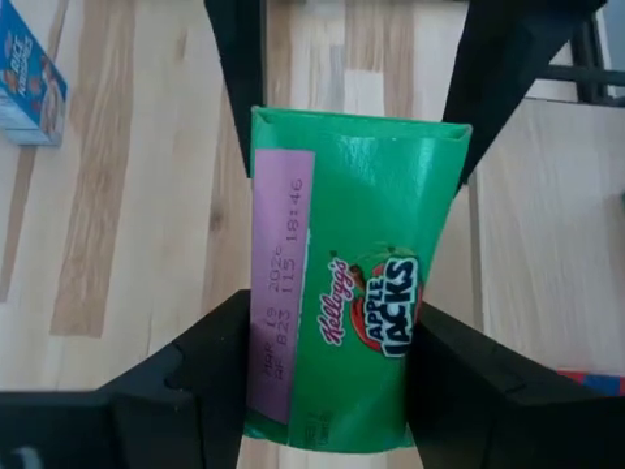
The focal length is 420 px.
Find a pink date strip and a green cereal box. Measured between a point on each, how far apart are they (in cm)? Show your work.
Pink date strip: pixel (283, 180), depth ~ 8.0 cm
Green cereal box: pixel (356, 175), depth ~ 7.6 cm
Gap in the image plane ~ 1.3 cm
Depth gap = 8.0 - 7.6 = 0.4 cm
Straight-line distance = sqrt(gap in the image plane**2 + depth gap**2) = sqrt(1.3**2 + 0.4**2) = 1.4 cm
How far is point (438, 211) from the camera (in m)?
0.078
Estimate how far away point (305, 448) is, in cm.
9.0
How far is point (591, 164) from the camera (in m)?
0.287
